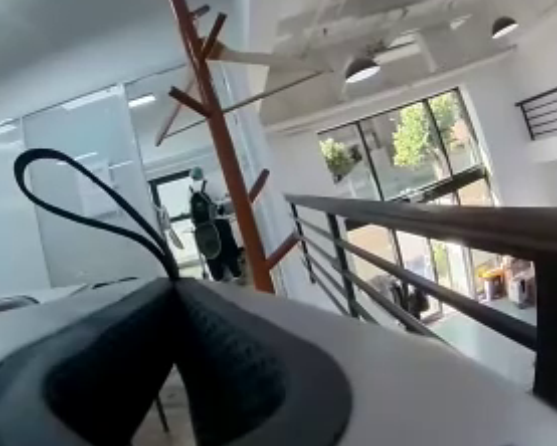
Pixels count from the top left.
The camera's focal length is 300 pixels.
Less than 3.7 m between the lens and the thin black loop strap at (x=73, y=191)? (Y/N)
Answer: Y
How far does the spot at pixel (x=242, y=91) sit from the thin black loop strap at (x=73, y=191)?
Answer: Approx. 1.74 m
Distance from camera to the spot at pixel (x=151, y=213): does it exceed 1.6 m? (Y/N)
Answer: Y
Determine the distance from the spot at pixel (x=258, y=121) to the spot at pixel (x=437, y=250).
Answer: Approx. 4.44 m
Tell me how far it is between the spot at pixel (x=151, y=213) and the spot at pixel (x=75, y=83).
Answer: Approx. 1.45 m
Estimate the distance from the camera to the spot at pixel (x=437, y=250).
Answer: Approx. 5.47 m
Depth estimate for the spot at pixel (x=362, y=97), please.
Answer: Approx. 4.91 m
